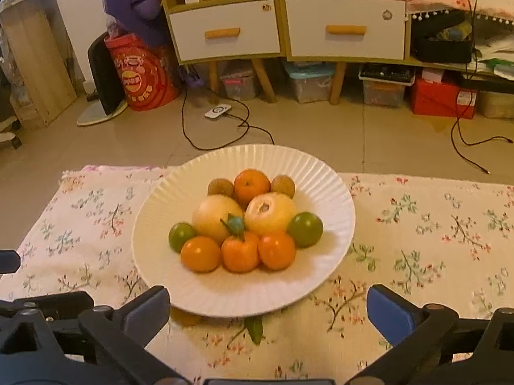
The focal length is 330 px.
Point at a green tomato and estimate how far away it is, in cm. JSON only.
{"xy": [304, 228], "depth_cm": 28.3}
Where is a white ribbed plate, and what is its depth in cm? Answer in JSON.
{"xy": [217, 294], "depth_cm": 26.5}
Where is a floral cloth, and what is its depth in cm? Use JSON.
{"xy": [475, 248], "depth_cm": 28.3}
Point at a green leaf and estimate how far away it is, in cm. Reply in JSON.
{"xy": [254, 326], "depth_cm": 26.8}
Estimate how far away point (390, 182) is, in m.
0.364
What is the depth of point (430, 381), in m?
0.052
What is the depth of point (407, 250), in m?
0.295
